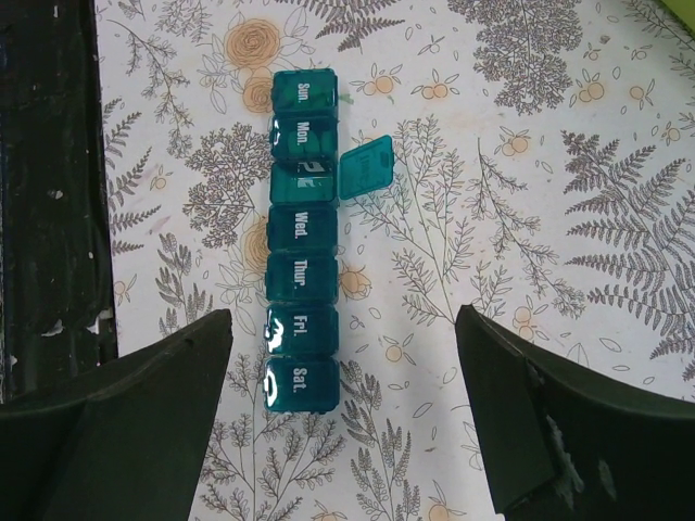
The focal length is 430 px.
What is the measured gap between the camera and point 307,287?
0.234m

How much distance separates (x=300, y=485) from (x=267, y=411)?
0.145ft

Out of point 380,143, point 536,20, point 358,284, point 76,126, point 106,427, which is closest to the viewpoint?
point 106,427

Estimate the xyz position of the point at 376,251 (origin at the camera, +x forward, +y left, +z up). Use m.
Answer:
(0.258, -0.017, 0.008)

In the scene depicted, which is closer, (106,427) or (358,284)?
(106,427)

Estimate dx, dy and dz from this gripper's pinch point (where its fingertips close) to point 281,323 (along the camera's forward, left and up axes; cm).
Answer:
(8.2, 3.4, -1.3)

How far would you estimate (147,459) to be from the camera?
0.289ft

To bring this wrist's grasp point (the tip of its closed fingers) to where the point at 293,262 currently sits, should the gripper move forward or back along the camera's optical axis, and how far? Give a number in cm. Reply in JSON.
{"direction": "forward", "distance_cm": 8.8}

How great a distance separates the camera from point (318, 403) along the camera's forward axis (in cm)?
22.2

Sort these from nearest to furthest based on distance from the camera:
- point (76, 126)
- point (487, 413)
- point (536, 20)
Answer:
point (487, 413)
point (536, 20)
point (76, 126)

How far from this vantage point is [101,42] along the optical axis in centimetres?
30.6

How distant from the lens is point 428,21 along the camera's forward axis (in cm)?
28.4

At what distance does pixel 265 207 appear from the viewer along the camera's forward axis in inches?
10.65

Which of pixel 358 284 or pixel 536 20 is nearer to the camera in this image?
pixel 358 284

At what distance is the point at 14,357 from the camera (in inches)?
10.63

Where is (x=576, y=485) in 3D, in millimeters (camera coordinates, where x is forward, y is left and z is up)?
(73, -39, -38)

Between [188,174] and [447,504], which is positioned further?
[188,174]

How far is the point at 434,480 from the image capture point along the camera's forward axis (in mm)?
231

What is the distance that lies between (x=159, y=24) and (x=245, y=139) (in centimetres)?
11.7

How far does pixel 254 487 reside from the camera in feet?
0.787

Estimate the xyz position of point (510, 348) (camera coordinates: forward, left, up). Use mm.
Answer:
(106, -41, -21)

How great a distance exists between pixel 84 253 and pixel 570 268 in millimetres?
307

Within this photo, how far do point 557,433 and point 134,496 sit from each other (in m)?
0.083

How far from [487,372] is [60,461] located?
99 millimetres

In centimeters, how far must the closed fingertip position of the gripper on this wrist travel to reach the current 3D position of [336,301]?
9.0

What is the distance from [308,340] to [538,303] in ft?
0.432

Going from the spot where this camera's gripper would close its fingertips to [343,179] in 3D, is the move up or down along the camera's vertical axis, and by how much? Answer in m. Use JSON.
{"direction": "up", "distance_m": 0.068}
